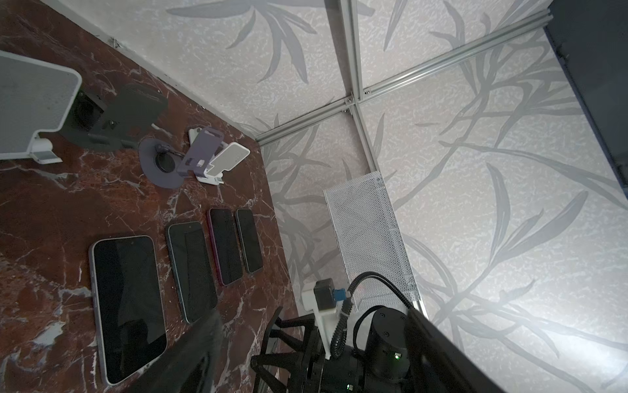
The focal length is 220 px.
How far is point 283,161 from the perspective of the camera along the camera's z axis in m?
0.83

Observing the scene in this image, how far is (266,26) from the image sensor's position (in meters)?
0.45

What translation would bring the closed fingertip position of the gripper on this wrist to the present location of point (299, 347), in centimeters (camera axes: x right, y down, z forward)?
(-2.0, 17.2, 25.1)

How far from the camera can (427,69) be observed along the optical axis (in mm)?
705

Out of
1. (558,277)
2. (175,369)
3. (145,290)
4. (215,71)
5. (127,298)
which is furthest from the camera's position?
(558,277)

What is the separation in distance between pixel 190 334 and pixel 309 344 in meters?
0.29

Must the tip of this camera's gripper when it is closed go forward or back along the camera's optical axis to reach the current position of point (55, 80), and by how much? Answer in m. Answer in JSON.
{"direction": "forward", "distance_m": 0.099}

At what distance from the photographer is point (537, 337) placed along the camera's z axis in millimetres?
594

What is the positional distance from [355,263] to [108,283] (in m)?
0.55

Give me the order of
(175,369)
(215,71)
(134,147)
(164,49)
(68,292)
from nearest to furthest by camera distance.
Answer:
(175,369)
(68,292)
(134,147)
(164,49)
(215,71)

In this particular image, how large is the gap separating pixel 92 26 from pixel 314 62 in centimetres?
42.8

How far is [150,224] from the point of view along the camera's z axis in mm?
328

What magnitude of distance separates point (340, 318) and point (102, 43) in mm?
526

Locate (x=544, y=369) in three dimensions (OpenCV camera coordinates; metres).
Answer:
(0.617, 0.432, 0.584)

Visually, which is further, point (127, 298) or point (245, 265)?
point (245, 265)

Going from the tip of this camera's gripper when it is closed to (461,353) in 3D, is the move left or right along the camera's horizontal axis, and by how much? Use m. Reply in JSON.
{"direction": "right", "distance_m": 0.046}

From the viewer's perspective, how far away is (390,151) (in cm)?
73.6

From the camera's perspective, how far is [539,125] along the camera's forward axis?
63.5 centimetres

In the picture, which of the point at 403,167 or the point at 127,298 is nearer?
the point at 127,298

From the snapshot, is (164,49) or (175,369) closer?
(175,369)

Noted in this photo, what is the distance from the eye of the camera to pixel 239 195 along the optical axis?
581 mm

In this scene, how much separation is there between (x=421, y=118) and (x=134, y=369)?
84.3 cm

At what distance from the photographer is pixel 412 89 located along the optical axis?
2.404 feet

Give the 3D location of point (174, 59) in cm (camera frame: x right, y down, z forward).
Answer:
(-28.5, -26.2, 45.3)

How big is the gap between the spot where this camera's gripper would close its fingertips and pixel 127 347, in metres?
0.29

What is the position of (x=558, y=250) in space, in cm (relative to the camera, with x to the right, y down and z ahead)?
(67.1, 13.9, 60.0)

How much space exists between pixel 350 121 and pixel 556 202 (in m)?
0.63
